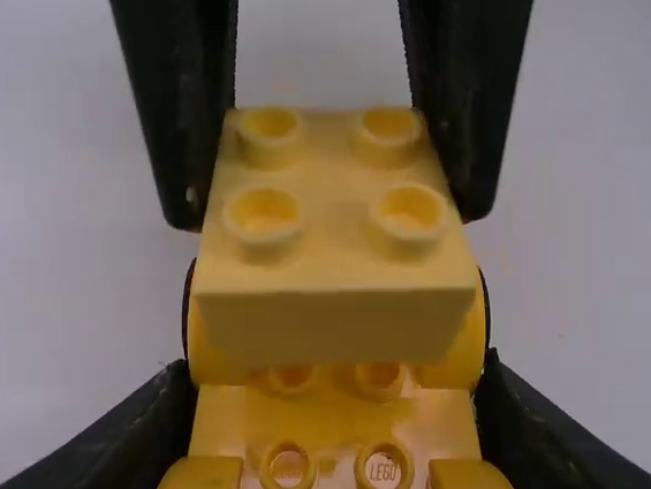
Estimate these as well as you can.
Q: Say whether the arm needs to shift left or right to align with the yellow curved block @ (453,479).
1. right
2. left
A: 1
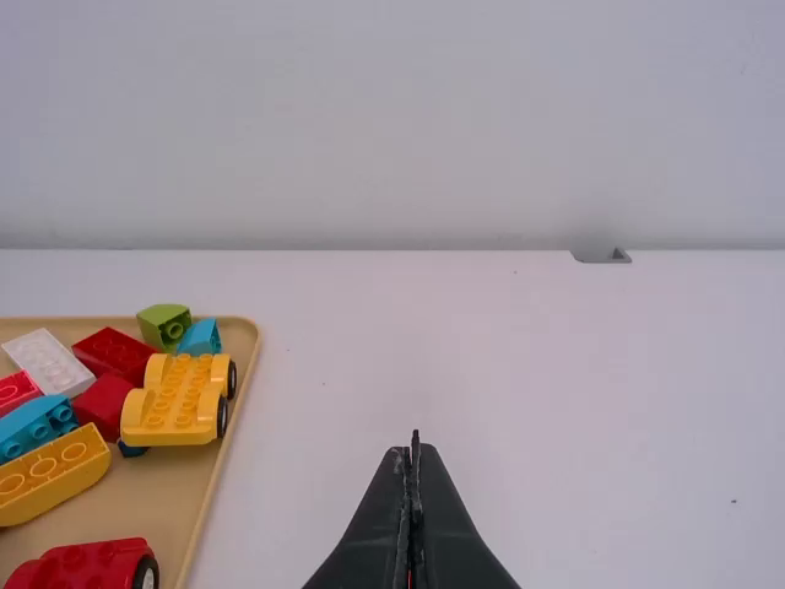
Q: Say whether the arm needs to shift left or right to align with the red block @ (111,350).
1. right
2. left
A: 2
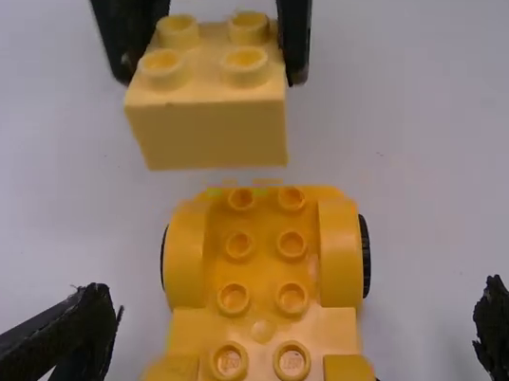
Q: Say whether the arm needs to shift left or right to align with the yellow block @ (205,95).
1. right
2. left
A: 2
